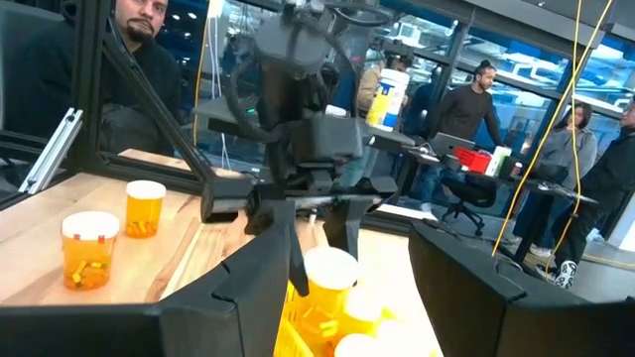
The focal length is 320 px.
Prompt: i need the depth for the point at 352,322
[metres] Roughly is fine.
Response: 0.29 m

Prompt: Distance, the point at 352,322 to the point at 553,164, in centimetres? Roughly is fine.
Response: 294 cm

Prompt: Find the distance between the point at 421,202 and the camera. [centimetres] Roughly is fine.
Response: 314 cm

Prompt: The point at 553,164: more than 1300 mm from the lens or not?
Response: Yes

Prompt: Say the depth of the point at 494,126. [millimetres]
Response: 2687 mm

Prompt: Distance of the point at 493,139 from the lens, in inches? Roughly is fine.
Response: 107 in

